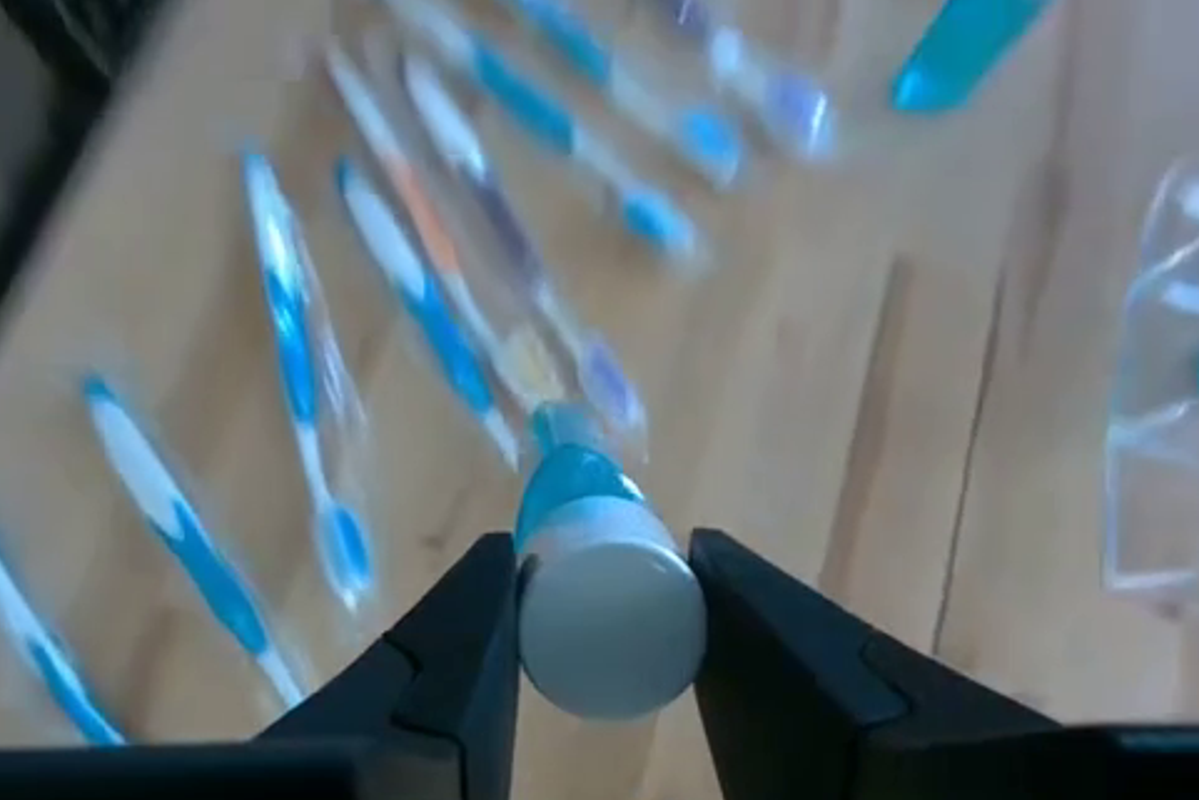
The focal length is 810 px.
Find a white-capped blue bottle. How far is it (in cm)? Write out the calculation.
Position in the image: (601, 594)
Edge pixels: (520, 565), (682, 557)
Size in the image = √((682 - 520)² + (565 - 557)²) = 162 px
Physical size ≈ 1.7 cm
Depth = focal length × physical size / size in the image = 810 × 1.7 / 162 = 8.5 cm
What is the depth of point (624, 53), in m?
0.334
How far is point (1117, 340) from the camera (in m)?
0.315
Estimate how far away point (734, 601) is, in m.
0.084
